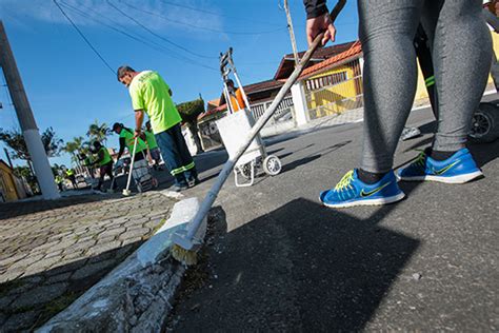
the athletic shoe sole at (368,201) real-world length: 276mm.
the blue sneaker at (362,192) distance from lens: 1106mm.
real distance the blue sneaker at (362,192) to the athletic shoe sole at (368,201): 37mm.
camera-to-athletic shoe sole at (368,201) distance: 1097mm.
